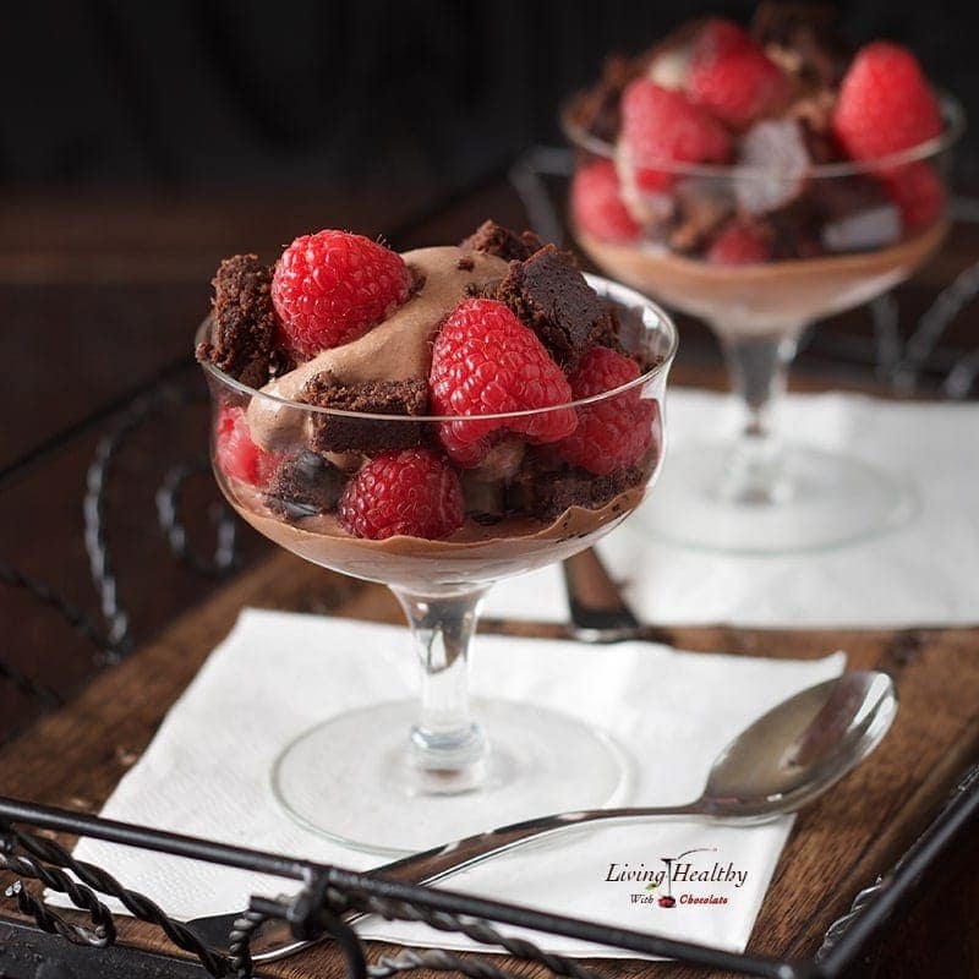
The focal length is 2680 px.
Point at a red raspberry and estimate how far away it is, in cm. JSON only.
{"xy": [495, 381], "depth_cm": 45.7}
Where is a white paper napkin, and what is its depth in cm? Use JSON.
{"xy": [535, 671], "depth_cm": 56.4}
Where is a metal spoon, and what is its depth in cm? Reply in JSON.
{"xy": [728, 789], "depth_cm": 50.6}
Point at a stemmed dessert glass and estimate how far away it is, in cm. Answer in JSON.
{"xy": [443, 600], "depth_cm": 50.9}
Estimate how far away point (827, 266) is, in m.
0.61
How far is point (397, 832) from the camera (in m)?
0.50
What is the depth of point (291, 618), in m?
0.58
